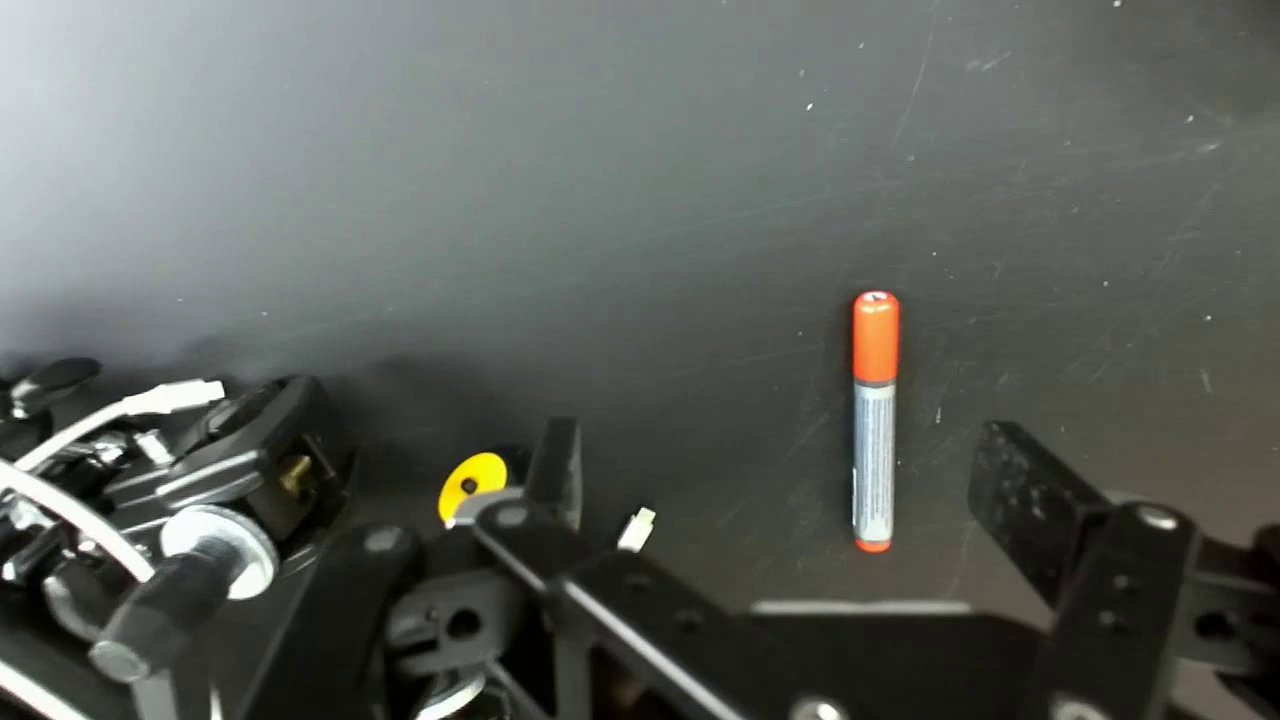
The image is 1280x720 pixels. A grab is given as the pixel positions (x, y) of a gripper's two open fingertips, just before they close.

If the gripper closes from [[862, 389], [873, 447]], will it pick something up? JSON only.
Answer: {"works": false, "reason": "too_narrow"}

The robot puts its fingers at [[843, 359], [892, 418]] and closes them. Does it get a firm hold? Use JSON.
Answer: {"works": false, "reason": "too_narrow"}

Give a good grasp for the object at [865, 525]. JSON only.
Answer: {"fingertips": [[828, 432], [908, 421]]}

